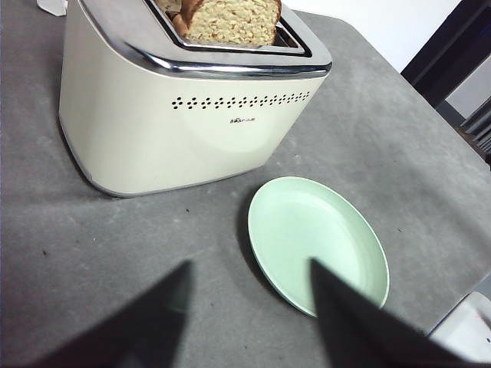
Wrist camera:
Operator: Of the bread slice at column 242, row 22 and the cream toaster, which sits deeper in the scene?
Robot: the bread slice
